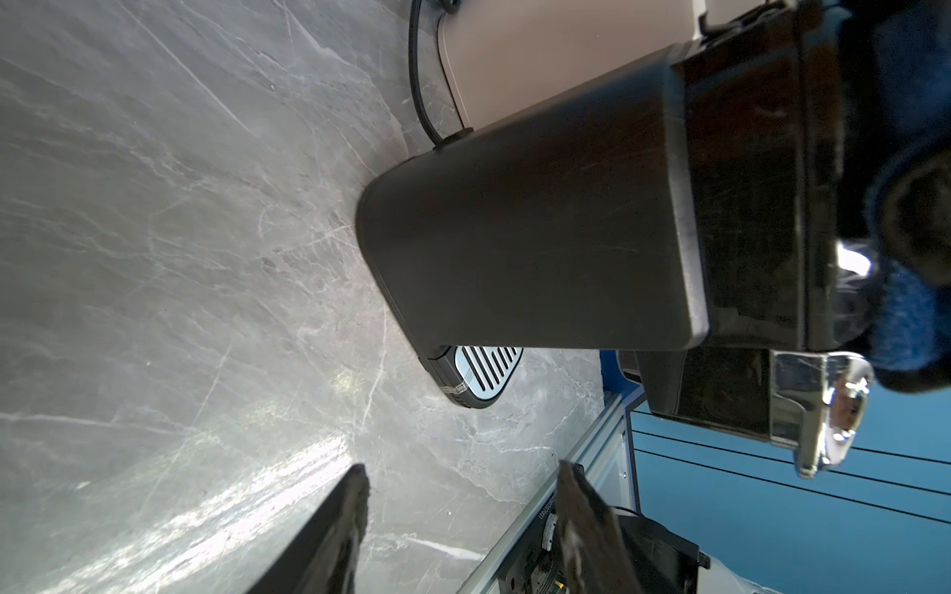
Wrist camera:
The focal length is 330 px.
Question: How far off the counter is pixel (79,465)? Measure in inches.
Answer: Approx. 0.0 inches

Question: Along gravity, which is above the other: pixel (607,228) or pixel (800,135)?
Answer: Pixel (800,135)

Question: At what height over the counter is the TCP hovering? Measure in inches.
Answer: Approx. 5.6 inches

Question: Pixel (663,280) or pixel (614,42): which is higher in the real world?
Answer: Pixel (663,280)

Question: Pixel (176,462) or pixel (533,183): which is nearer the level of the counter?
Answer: Pixel (176,462)

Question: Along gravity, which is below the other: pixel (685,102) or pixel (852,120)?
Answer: Pixel (685,102)

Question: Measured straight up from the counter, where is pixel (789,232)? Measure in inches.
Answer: Approx. 8.5 inches

